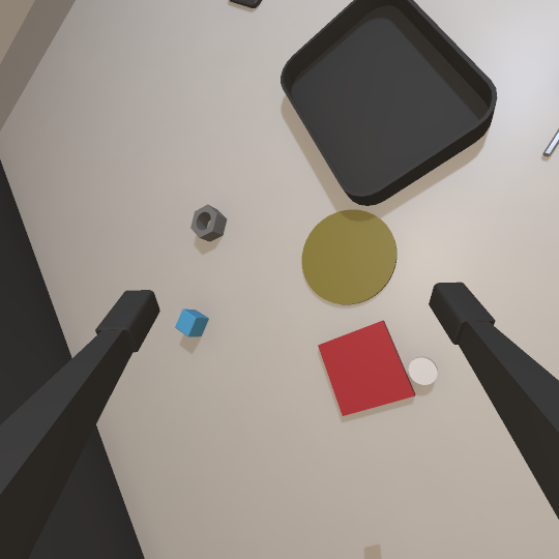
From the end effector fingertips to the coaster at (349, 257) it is 0.212 m.
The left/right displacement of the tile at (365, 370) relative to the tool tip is 0.069 m to the right.
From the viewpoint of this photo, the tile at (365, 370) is 0.283 m away.
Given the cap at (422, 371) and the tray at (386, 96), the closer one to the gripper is the cap.
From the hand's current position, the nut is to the left.
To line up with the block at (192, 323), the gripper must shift left.
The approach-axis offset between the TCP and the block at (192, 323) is 0.188 m.
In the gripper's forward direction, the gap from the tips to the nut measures 0.293 m.
